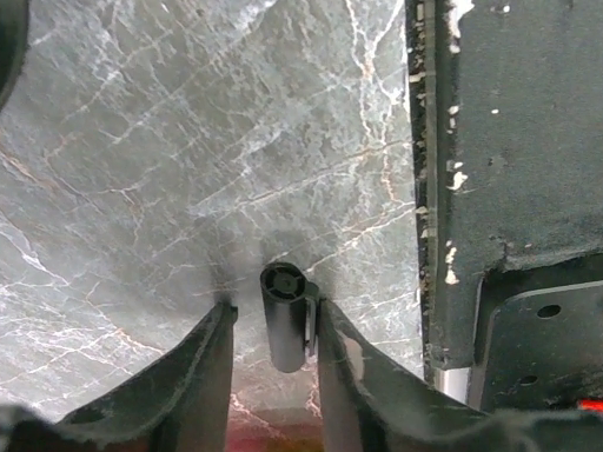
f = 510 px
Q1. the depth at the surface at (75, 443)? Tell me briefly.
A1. The surface at (75, 443) sits about 4.0 centimetres away.

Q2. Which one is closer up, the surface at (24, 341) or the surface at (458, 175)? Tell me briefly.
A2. It looks like the surface at (458, 175) is nearer.

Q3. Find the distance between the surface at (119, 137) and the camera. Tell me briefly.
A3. The camera is 10.1 centimetres from the surface at (119, 137).

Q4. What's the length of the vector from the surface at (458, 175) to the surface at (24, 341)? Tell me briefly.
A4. Around 13.6 centimetres, point to point.

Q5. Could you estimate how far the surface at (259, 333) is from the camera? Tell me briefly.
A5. The surface at (259, 333) sits about 15.6 centimetres away.

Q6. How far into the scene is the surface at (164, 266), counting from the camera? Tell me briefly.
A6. Around 13.1 centimetres.

